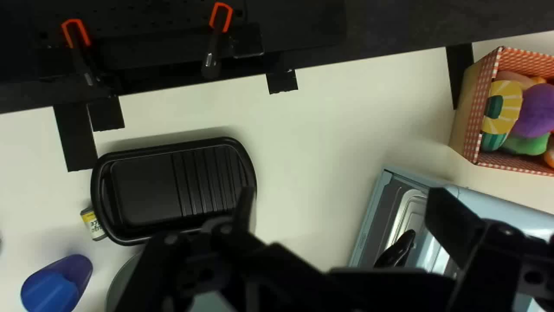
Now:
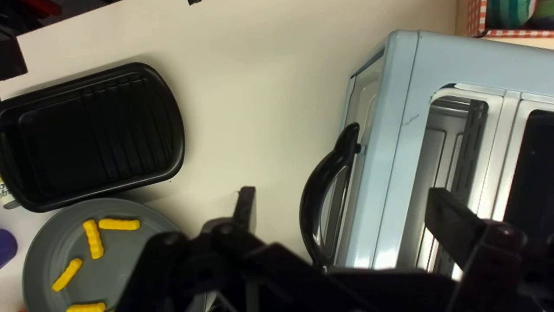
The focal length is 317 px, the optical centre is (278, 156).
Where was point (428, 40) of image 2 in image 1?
[464, 195]
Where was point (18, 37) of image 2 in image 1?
[120, 97]
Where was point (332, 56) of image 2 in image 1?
[368, 147]
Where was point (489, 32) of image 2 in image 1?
[479, 163]
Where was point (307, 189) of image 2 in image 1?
[377, 265]
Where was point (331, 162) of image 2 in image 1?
[394, 251]
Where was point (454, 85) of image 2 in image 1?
hidden
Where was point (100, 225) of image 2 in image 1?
hidden
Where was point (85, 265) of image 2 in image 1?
hidden
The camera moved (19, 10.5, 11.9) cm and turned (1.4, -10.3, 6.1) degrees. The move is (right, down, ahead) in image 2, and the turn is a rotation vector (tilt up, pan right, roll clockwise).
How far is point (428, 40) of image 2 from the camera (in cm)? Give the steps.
In image 1: (464, 195)
Lens distortion: small
Without the rotation = (464, 195) rotated by (-1.4, 10.3, -6.1) degrees = (556, 183)
Shift in y = 183 − 40 = 143 px
Pixels from centre = 183 − 156 = 27 px
Depth = (focal length × move down − pixels from centre × move ahead) ÷ shift = (317 × 10.5 − 27 × 11.9) ÷ 143 = (3328.5 − 321.3) ÷ 143 = 3007.2 ÷ 143 = 21.0 cm
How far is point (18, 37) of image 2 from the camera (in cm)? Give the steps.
In image 1: (120, 97)
Lens distortion: small
Without the rotation = (120, 97) rotated by (-1.4, 10.3, -6.1) degrees = (182, 122)
Shift in x = 182 − 18 = 164 px
Pixels from centre = 182 − 278 = -96 px
Depth = (focal length × move right − pixels from centre × move ahead) ÷ shift = (317 × 19 − (-96) × 11.9) ÷ 164 = (6023 − (-1142.4)) ÷ 164 = 7165.4 ÷ 164 = 43.7 cm
